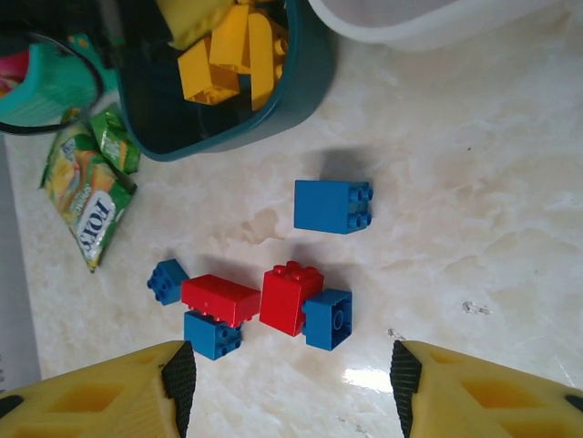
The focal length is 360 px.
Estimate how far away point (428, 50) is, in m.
0.209
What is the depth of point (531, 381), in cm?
6.8
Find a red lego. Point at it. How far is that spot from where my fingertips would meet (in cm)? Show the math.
Where the fingertips would meet: pixel (294, 358), depth ~ 9.3 cm
Red lego: pixel (231, 303), depth ~ 27.7 cm
Forward = object depth - fingertip depth = 27.7 - 9.3 = 18.4 cm
Right of the fingertips ~ -4.7 cm
Down from the fingertips ~ 2.7 cm
Straight-line distance = sqrt(forward**2 + right**2 + down**2) = sqrt(18.4**2 + (-4.7)**2 + 2.7**2) = 19.2 cm
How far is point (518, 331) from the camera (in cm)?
19.7
